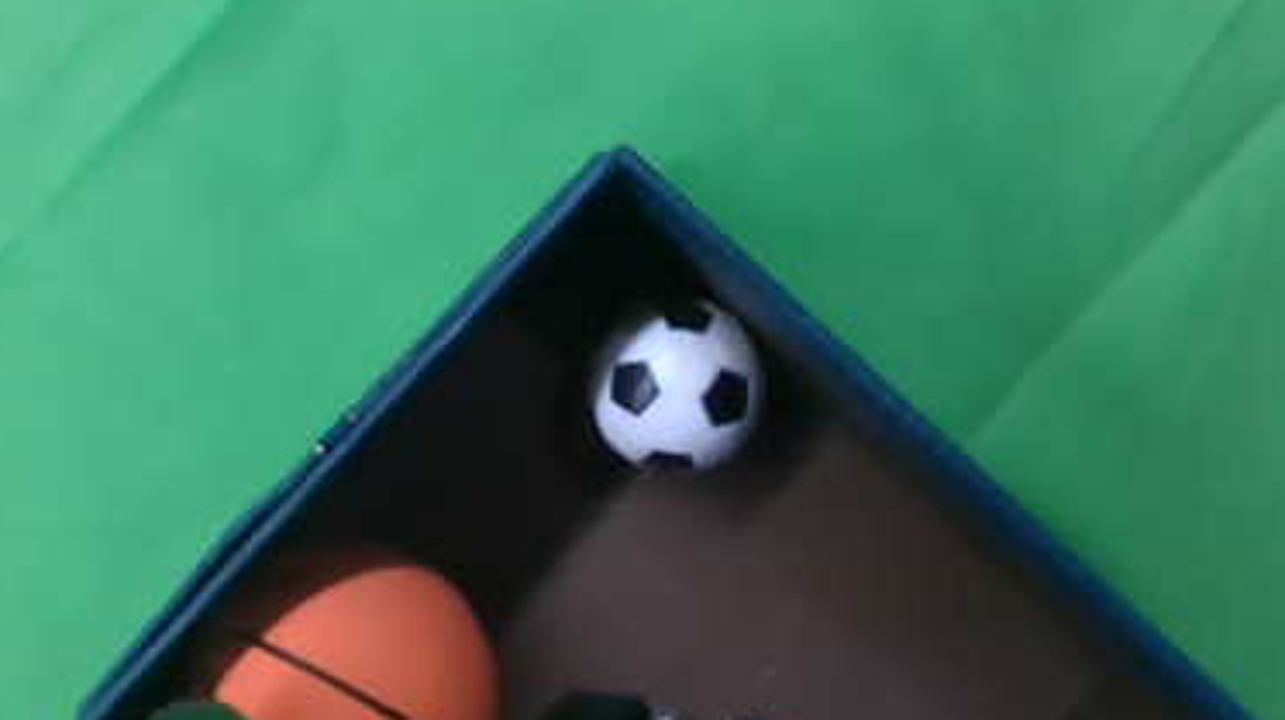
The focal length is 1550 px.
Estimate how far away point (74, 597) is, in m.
0.34
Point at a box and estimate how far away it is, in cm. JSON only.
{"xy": [825, 590], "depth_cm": 32.6}
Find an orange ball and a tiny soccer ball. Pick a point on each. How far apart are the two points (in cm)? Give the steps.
Orange ball: pixel (353, 608), depth ≈ 27.7 cm
Tiny soccer ball: pixel (680, 366), depth ≈ 29.3 cm
Offset in the image plane ≈ 7.4 cm
Depth offset = 29.3 - 27.7 = 1.6 cm
Distance = √(offset in the image plane² + depth offset²) = √(7.4² + 1.6²) = 7.6 cm
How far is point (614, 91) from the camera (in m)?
0.34
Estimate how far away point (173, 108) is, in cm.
34.1
